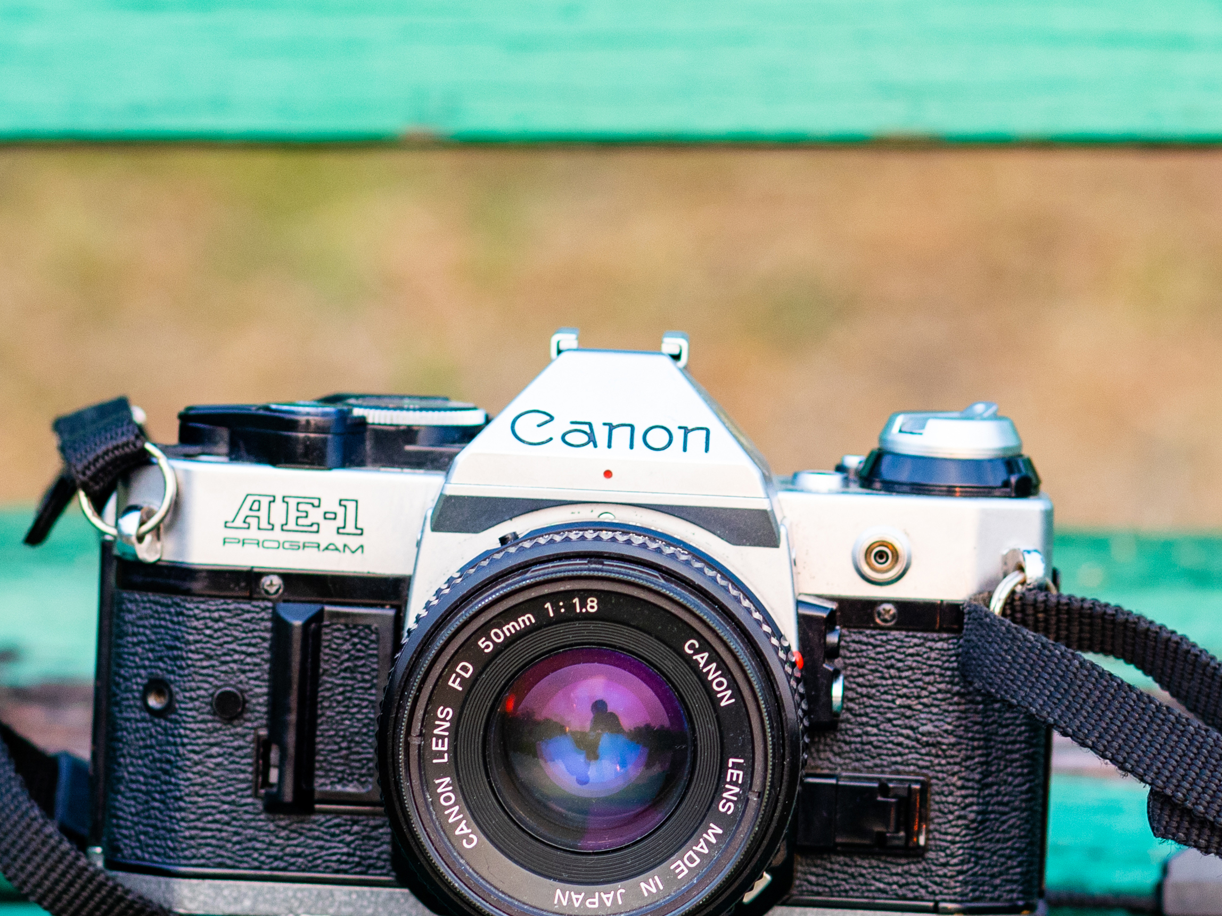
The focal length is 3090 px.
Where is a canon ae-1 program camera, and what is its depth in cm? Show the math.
Position in the image: (571, 675)
Endpoints: (102, 650), (1041, 725)
Size in pixels = √((1041 - 102)² + (725 - 650)²) = 942 px
Physical size ≈ 14.3 cm
Distance = focal length × physical size / size in pixels = 3090 × 14.3 / 942 = 46.9 cm
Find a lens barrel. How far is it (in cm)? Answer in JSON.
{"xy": [590, 742], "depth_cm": 45.6}
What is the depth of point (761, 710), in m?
0.443
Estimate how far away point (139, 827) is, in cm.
47.7
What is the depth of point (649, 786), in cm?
45.6
